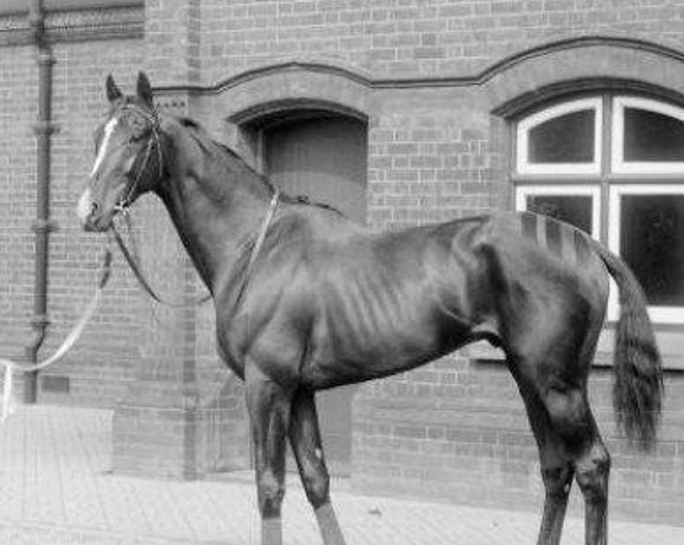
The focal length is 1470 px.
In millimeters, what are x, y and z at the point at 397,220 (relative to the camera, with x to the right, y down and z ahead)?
(408, -382, 10759)

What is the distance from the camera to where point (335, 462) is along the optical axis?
11582 mm

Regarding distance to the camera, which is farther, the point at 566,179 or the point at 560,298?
the point at 566,179

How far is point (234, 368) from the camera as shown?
24.1ft

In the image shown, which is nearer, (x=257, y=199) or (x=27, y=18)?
(x=257, y=199)

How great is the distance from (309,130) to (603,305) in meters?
4.96

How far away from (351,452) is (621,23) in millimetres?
3713

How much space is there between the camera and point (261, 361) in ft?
23.4

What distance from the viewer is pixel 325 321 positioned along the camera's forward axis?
7.19m

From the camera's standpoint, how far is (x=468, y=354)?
10464 millimetres

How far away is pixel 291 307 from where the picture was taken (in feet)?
23.6

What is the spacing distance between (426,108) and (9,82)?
23.0 ft

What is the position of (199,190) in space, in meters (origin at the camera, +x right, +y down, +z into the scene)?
(-0.72, -0.42, 7.48)

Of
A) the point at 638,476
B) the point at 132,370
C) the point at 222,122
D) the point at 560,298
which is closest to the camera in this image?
the point at 560,298

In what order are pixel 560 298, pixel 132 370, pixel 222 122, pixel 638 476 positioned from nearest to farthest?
1. pixel 560 298
2. pixel 638 476
3. pixel 222 122
4. pixel 132 370

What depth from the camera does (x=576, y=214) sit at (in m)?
10.3

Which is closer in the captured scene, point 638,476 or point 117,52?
point 638,476

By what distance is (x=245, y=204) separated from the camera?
24.5ft

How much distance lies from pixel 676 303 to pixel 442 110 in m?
2.17

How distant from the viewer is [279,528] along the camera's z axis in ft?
23.5

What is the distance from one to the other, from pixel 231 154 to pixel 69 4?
28.7 ft

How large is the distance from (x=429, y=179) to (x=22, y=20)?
713 centimetres

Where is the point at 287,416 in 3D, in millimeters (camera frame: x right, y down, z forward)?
(-262, 702, 7180)
